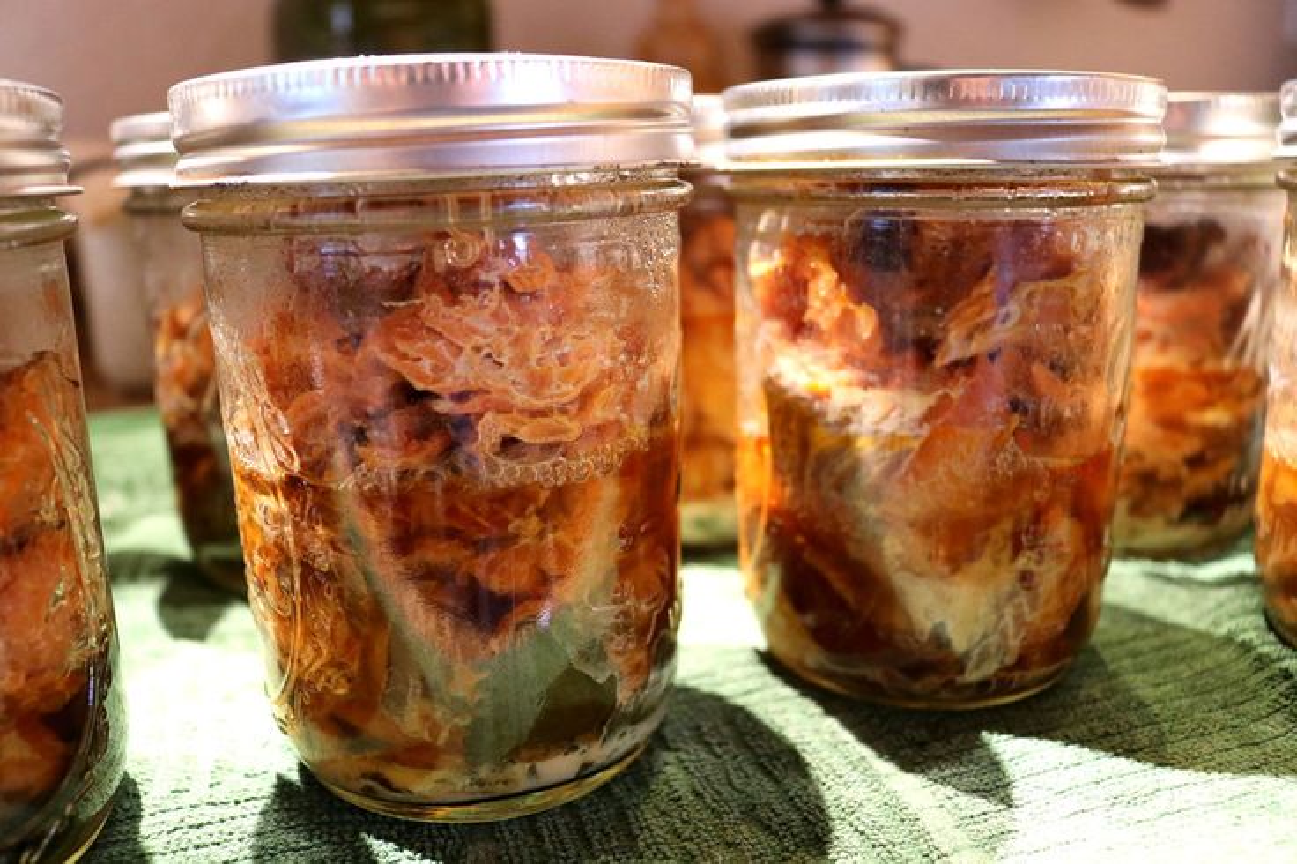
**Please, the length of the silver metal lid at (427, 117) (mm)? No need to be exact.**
90

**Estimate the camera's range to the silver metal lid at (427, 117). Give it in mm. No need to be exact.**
302

